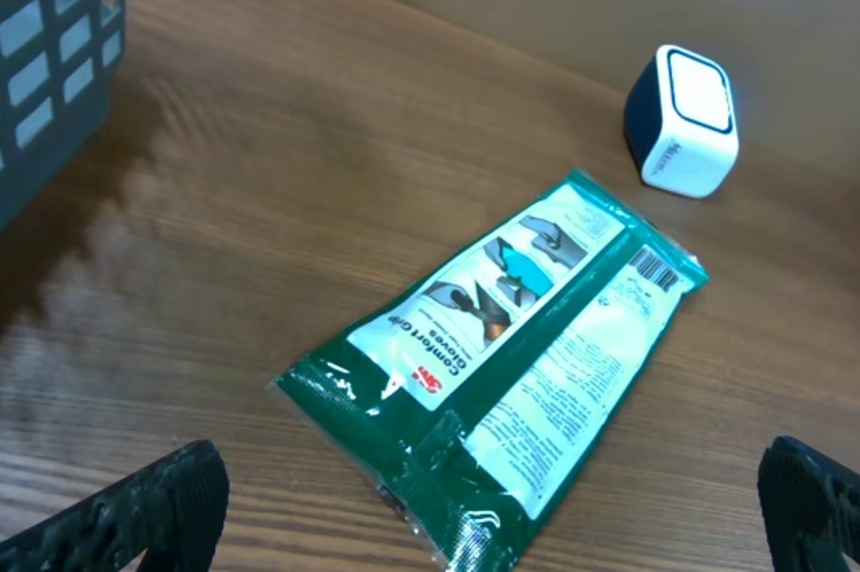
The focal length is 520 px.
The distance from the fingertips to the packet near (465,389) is 175 mm.
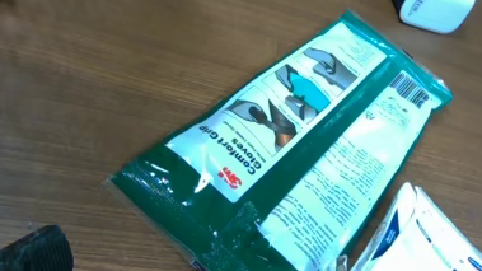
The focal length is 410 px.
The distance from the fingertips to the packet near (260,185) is 175 mm.
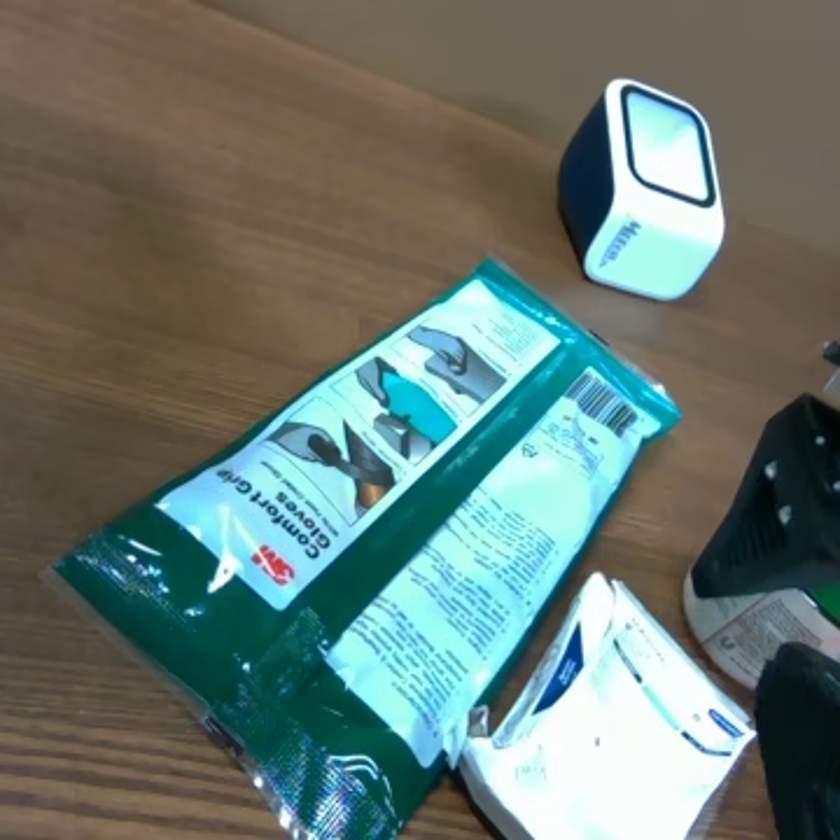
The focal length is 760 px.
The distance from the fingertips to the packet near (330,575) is 180 mm.
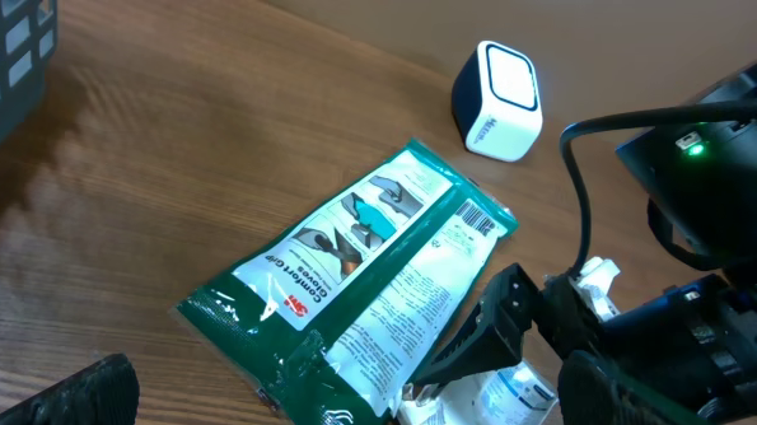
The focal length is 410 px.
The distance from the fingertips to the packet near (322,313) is 174 mm.
